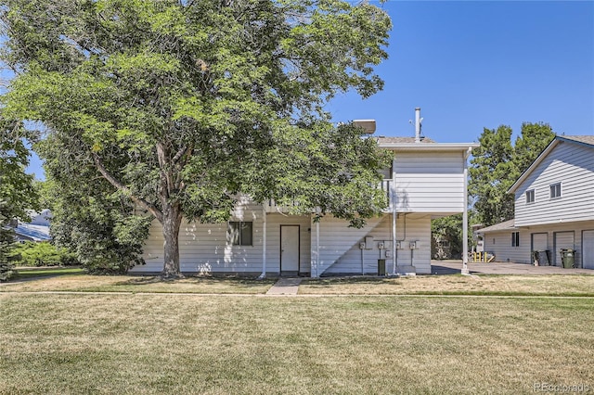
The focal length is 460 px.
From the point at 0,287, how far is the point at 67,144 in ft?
14.7

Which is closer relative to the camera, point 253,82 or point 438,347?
point 438,347

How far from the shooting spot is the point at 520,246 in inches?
1159

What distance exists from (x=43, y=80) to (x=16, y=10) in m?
2.73

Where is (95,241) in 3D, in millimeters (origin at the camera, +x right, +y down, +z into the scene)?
(-7246, 1582, 16547)

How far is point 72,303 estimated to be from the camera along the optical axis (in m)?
9.76

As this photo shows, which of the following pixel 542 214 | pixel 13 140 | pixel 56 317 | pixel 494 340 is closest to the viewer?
pixel 494 340

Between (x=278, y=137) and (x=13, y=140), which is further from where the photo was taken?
(x=13, y=140)

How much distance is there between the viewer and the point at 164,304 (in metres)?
9.65

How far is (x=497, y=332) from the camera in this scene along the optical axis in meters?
7.05

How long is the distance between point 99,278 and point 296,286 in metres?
6.92

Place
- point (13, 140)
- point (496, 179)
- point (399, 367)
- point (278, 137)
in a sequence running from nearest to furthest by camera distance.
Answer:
point (399, 367) → point (278, 137) → point (13, 140) → point (496, 179)

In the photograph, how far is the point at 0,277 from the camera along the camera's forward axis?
15.1 metres

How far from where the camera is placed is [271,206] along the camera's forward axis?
1670cm

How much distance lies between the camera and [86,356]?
5.72m

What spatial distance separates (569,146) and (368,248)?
11.7 meters

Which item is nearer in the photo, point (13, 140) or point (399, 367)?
point (399, 367)

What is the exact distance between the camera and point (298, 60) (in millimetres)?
14070

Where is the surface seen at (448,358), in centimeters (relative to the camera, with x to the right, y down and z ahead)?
(185, 196, 562)

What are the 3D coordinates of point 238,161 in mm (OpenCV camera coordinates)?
(-1619, -997, 12867)

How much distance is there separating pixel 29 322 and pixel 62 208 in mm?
9210

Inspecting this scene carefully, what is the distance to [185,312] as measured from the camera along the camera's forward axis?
8695 mm

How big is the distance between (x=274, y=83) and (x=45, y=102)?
6.11 m
